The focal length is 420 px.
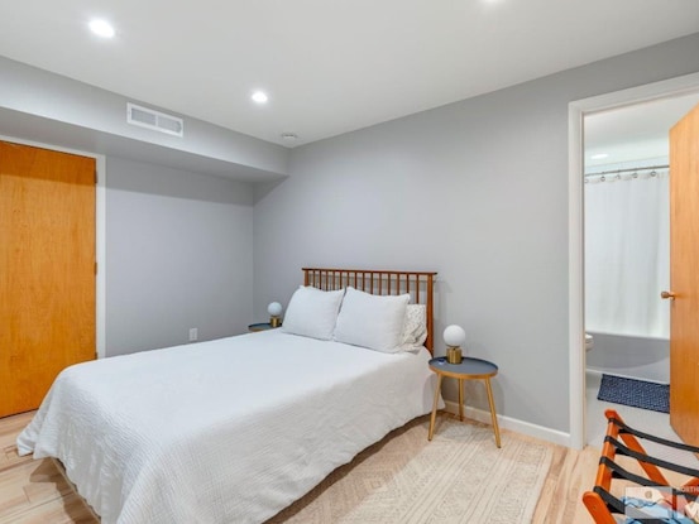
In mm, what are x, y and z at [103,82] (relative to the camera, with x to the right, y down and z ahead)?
(-1686, -1228, 2924)

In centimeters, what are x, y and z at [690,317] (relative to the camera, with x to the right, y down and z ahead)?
(214, 35, 264)

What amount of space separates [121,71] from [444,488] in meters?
3.22

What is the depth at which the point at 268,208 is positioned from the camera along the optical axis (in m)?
4.76

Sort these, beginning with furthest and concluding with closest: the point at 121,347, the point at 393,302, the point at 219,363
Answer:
the point at 121,347, the point at 393,302, the point at 219,363

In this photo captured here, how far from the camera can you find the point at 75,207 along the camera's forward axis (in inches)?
140

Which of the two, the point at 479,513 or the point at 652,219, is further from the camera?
the point at 652,219

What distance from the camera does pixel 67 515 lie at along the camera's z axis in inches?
84.3

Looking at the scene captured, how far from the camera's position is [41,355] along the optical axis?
11.2 ft

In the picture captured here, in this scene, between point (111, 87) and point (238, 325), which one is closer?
point (111, 87)

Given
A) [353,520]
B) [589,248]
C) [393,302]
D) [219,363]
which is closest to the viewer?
[353,520]

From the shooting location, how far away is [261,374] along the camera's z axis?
2498 mm

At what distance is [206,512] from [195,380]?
751 mm

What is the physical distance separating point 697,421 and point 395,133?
9.46ft

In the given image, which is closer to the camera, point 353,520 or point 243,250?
point 353,520

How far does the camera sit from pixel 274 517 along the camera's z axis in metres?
2.13

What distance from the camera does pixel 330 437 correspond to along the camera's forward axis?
2335 millimetres

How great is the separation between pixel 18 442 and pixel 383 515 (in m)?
2.27

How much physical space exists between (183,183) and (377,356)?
2.67m

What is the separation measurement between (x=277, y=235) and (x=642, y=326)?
3.90 metres

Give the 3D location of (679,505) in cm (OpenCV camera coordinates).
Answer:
(121, 90, 155)

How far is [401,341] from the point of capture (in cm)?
311

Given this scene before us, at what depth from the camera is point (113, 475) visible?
1815 mm
